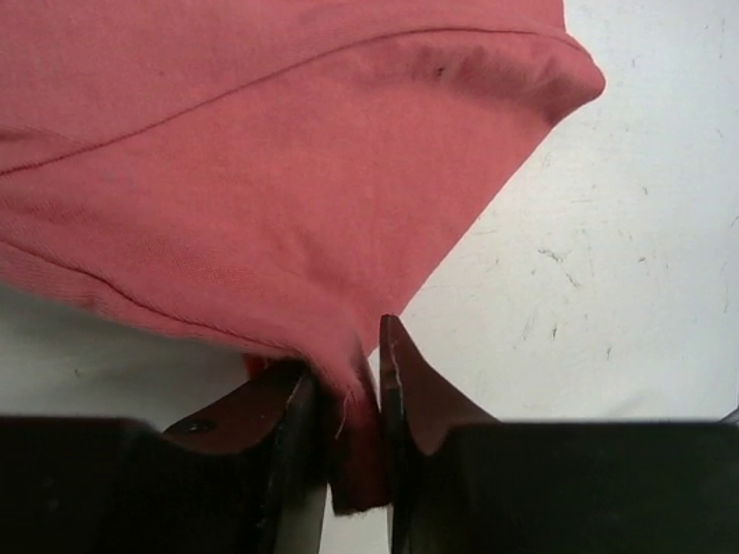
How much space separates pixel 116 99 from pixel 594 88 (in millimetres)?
172

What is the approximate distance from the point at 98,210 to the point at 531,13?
7.07 inches

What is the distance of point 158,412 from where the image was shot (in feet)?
0.490

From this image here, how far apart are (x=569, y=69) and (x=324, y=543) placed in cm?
19.0

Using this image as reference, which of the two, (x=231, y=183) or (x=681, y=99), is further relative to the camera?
(x=681, y=99)

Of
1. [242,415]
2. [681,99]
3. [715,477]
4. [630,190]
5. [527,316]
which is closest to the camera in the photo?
[715,477]

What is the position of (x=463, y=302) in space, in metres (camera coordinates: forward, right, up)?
(0.215, 0.037, -0.010)

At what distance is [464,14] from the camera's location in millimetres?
175

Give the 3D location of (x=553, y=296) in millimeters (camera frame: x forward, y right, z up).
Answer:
(250, 85, -9)

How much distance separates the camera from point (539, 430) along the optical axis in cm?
3.5

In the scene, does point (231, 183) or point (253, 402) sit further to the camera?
point (231, 183)

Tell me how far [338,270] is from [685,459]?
137mm

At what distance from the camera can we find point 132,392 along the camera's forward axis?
5.69 inches

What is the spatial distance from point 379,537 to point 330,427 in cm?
11.0

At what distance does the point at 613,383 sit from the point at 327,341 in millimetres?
221

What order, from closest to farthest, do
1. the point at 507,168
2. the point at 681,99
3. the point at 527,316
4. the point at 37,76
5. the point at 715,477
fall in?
the point at 715,477
the point at 37,76
the point at 507,168
the point at 527,316
the point at 681,99

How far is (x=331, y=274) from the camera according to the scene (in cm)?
16.6

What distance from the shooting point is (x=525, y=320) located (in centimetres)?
24.0

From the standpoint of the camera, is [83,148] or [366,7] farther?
[366,7]

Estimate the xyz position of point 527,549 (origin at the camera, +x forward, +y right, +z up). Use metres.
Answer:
(0.031, 0.009, -0.015)

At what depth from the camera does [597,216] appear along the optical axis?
0.868ft

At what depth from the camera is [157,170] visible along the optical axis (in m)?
0.135

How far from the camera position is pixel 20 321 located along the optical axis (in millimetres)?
128
